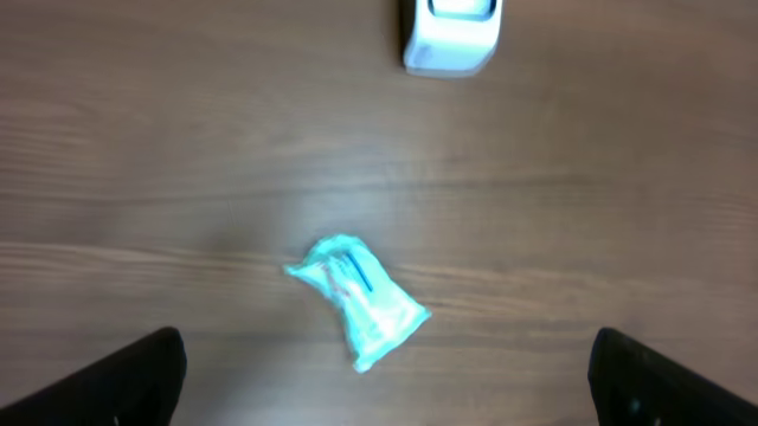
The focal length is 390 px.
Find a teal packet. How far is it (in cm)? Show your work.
Position in the image: (340, 268)
Endpoints: (316, 244), (396, 346)
Apparent size = sqrt((396 - 316)^2 + (346 - 244)^2) = 130 px
True size: about 12.1 cm
Depth = focal length * true size / apparent size = 390 * 12.1 / 130 = 36.3 cm
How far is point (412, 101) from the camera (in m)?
0.418
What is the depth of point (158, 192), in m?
0.348
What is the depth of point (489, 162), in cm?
43.6
